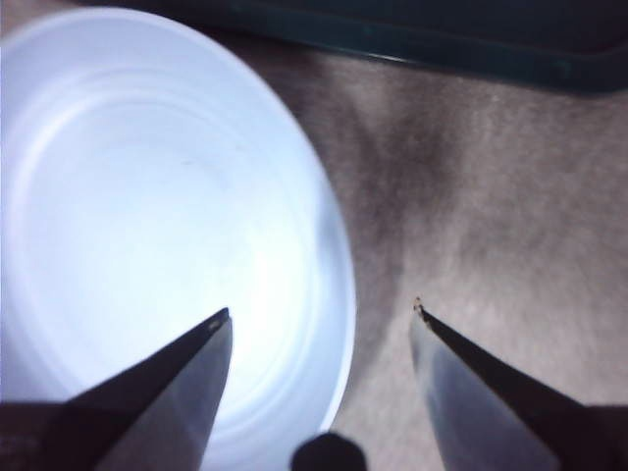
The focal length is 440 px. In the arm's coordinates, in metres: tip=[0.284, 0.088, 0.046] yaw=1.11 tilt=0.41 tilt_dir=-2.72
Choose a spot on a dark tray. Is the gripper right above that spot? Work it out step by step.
Dark tray: pixel (461, 40)
Going straight down, the gripper lands at: (344, 298)
Offset right in the picture ≈ 0.036 m
Offset up in the picture ≈ 0.086 m
Picture right, in the arm's axes = (cos(yaw), sin(yaw)) = (cos(1.11), sin(1.11)) = (0.445, 0.896)
Picture up, in the arm's axes = (-sin(yaw), cos(yaw)) = (-0.896, 0.445)
Move = offset right × picture right + offset up × picture up = 0.036 × (0.445, 0.896) + 0.086 × (-0.896, 0.445) = (-0.061, 0.071) m
Goal = tip + move = (0.284, 0.088) + (-0.061, 0.071) = (0.223, 0.159) m
Length of the move = √((-0.061)² + 0.071²) = 0.094 m
Lined up (within 0.02 m)? 0.094 ≥ 0.02, so no
